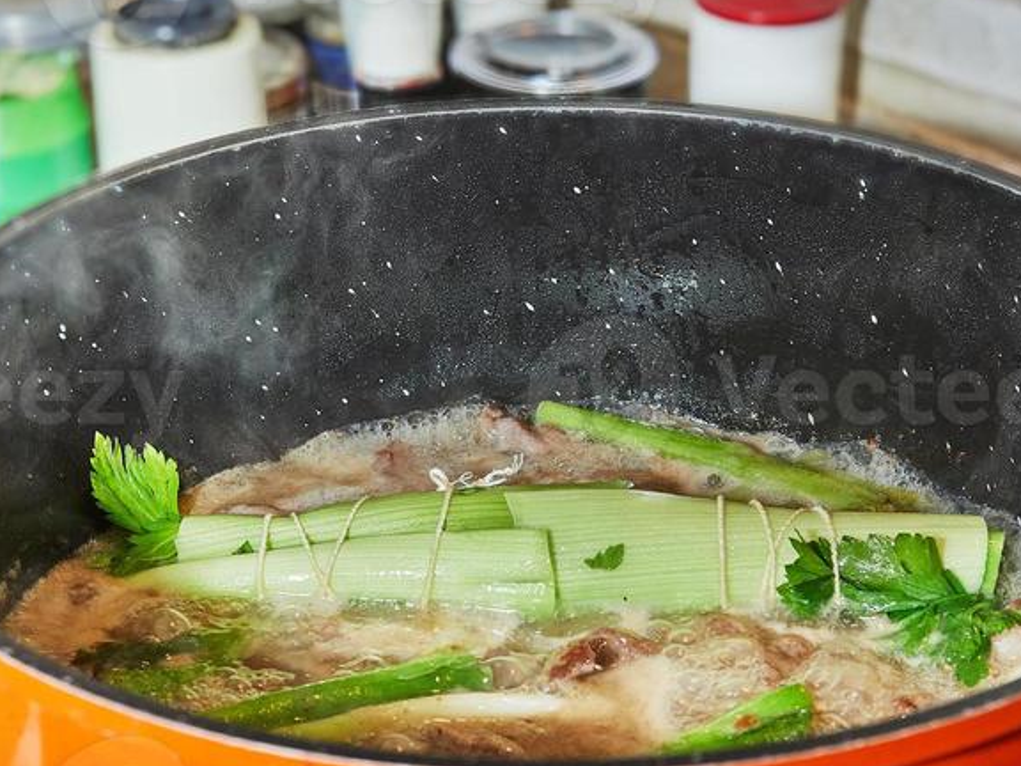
Please tell me the depth of the piece of meat near column 598, row 655 as seen from the camera. A rough figure will do. 77 cm.
Please tell me the depth of the glass spice jar with metal lid near column 559, row 57 as seen from the camera. A rough figure will do. 103 cm.
I'd like the real length of the glass spice jar with metal lid near column 559, row 57, please. A rough figure will do. 7 cm.
